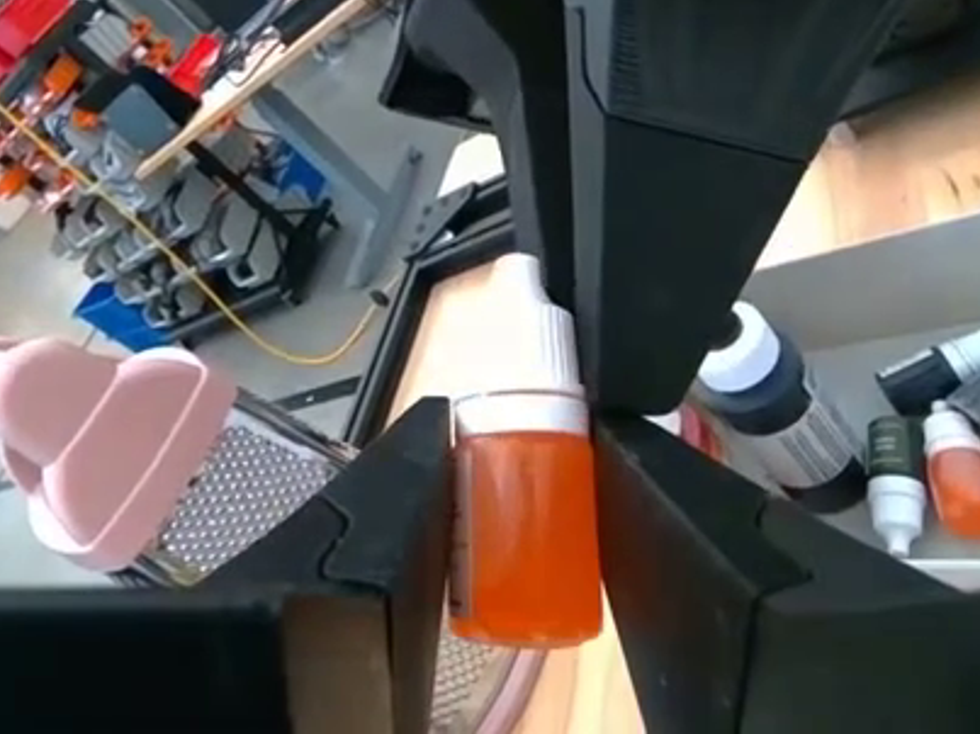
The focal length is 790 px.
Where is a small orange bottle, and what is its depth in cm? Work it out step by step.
Location: (526, 526)
Endpoints: (526, 256), (526, 647)
Span in the image = 647 - 256 = 391 px
Physical span ≈ 4.9 cm
Distance from the camera = focal length · physical span / span in the image = 790 · 4.9 / 391 = 9.9 cm
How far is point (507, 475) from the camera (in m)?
0.092
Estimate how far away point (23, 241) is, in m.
5.106
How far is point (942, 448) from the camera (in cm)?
26.0
